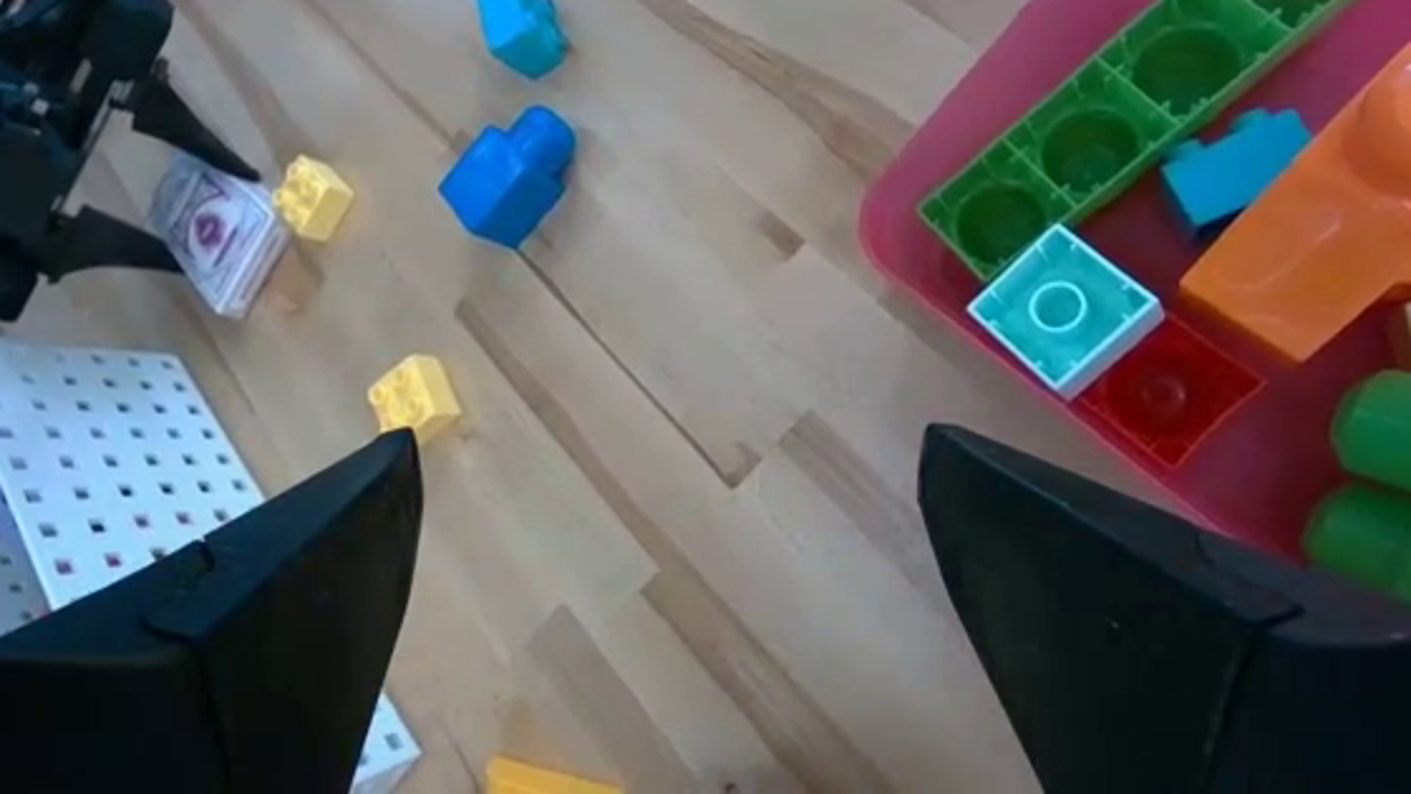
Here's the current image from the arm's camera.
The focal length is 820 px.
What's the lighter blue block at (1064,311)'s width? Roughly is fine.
Something like 0.03 meters.
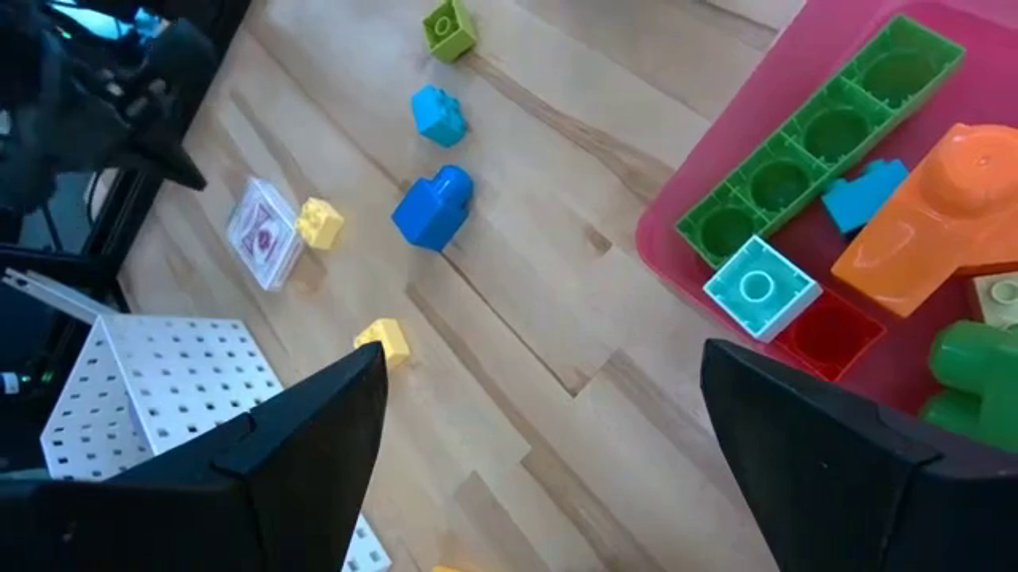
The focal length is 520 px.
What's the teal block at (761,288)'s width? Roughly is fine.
Something like 0.03 meters.
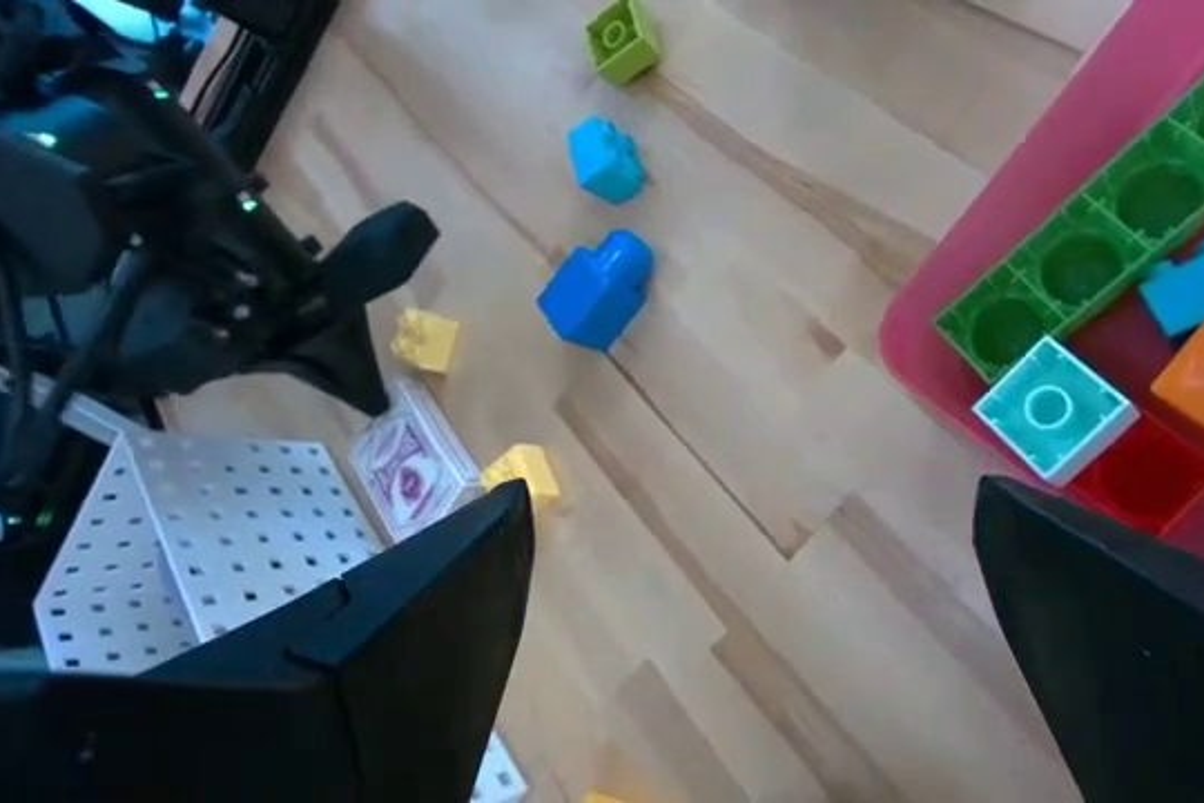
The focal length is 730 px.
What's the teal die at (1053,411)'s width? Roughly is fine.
Something like 0.04 meters.
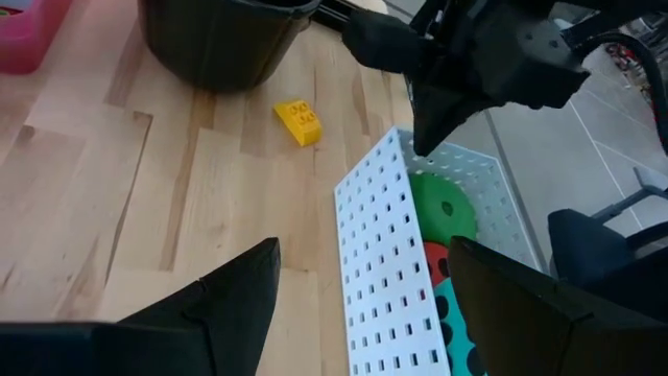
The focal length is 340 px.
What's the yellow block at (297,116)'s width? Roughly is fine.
Something like 0.04 meters.
